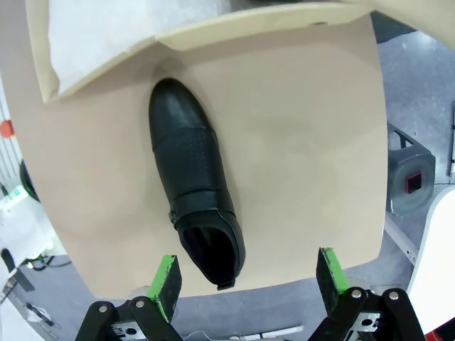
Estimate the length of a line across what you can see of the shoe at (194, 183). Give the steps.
Real size ≈ 7.5 cm
Endpoints: (165, 191), (224, 176)
Size in pixels = √((224 − 165)² + (191 − 176)²) = 61 px
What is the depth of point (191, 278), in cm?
43.1
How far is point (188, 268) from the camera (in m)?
0.423
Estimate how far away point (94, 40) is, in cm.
24.0
